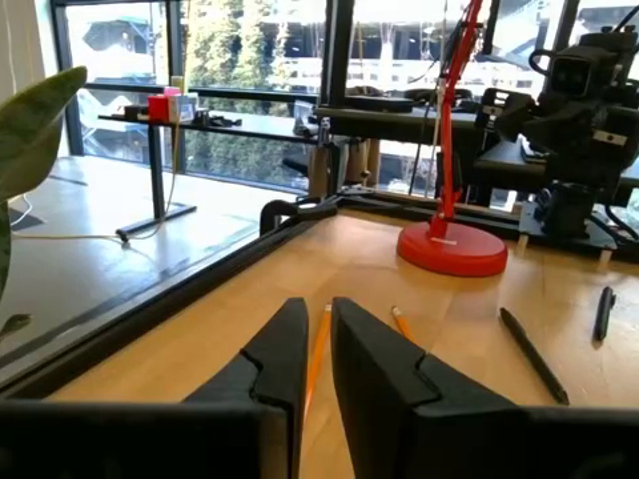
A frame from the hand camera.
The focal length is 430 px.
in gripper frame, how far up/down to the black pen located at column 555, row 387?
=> Down: 18.2cm
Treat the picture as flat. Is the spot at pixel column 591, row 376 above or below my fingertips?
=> Below
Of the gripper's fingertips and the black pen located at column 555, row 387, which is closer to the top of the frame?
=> The gripper's fingertips
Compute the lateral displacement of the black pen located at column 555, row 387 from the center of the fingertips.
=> Right: 22.7cm
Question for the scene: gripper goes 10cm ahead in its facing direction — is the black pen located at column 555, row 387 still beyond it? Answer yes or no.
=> Yes
